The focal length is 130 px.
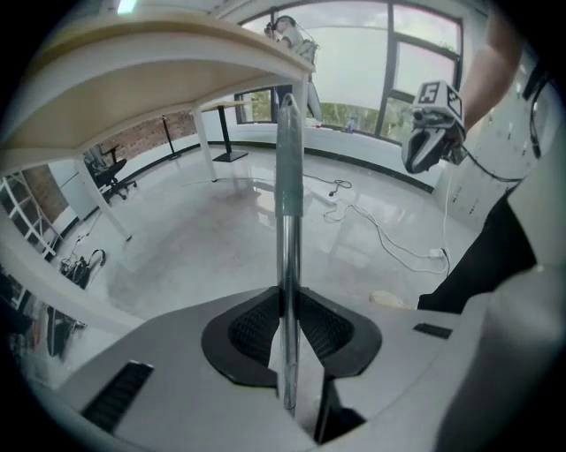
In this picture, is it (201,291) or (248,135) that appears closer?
(201,291)

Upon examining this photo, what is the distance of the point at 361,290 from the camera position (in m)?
0.476

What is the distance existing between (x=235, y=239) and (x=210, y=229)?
192 mm

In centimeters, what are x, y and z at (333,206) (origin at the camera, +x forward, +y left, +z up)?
(89.6, -34.4, 13.7)

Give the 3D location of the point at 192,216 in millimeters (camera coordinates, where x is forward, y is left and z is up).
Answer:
(792, 617, 61)

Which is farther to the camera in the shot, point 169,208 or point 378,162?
point 378,162

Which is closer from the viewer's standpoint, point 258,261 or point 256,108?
point 258,261

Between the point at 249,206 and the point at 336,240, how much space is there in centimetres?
58.2

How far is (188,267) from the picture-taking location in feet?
1.751

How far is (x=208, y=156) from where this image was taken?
1008 millimetres

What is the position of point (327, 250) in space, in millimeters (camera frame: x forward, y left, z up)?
(629, -210, -120)

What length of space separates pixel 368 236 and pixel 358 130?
1682mm

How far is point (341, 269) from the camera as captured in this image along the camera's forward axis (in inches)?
21.72

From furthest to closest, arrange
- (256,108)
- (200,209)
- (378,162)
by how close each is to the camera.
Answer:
1. (256,108)
2. (378,162)
3. (200,209)

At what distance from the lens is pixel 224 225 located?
73.6cm

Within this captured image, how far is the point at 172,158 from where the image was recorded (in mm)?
2093

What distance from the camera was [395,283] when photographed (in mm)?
482

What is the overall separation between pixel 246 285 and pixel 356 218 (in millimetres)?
749

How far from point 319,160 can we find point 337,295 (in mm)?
1674

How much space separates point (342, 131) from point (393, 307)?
1.972 m

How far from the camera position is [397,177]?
4.481 feet

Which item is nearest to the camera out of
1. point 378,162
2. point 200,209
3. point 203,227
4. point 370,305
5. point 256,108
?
point 370,305

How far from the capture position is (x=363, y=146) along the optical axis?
1382 millimetres
